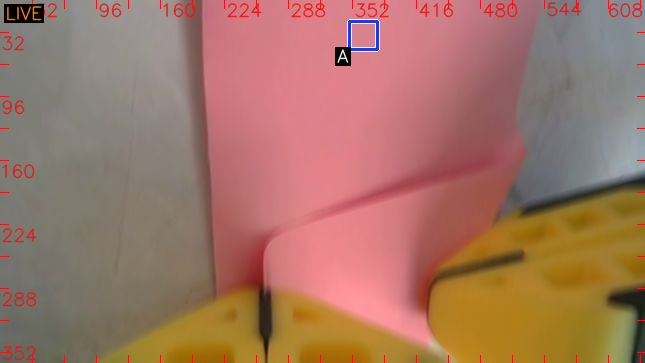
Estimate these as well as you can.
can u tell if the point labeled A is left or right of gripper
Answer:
right
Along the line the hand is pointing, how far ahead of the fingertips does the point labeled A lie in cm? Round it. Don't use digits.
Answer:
three centimetres
